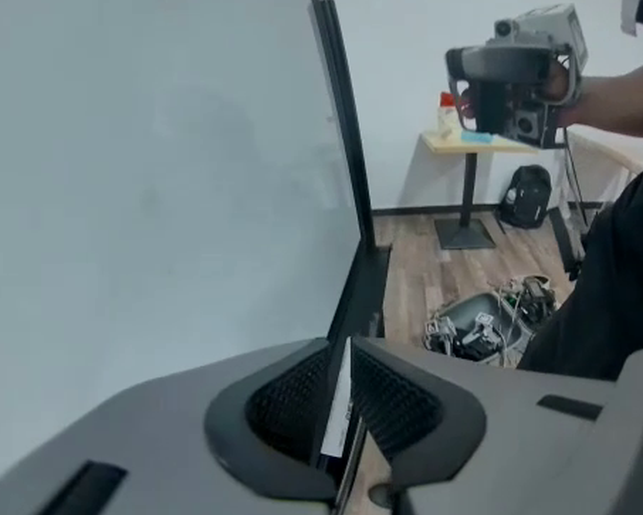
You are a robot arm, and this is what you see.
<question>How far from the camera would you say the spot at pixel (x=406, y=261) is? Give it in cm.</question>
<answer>around 131.3 cm</answer>
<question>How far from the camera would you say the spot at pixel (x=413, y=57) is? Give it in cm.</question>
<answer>around 96.0 cm</answer>
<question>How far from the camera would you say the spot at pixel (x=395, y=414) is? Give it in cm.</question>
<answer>around 7.8 cm</answer>
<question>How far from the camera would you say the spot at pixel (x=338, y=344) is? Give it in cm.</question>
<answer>around 20.0 cm</answer>
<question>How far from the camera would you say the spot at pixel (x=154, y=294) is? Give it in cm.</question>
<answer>around 6.7 cm</answer>
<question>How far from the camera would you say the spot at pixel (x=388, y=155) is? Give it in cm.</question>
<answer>around 145.8 cm</answer>
